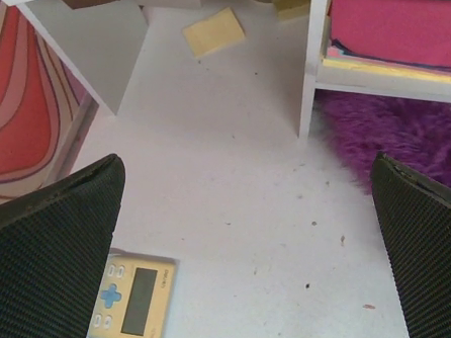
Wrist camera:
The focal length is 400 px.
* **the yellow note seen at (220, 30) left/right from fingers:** 0.039 m to the left
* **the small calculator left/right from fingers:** 0.114 m to the left
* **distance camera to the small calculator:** 0.388 m
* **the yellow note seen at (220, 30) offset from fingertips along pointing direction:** 0.361 m
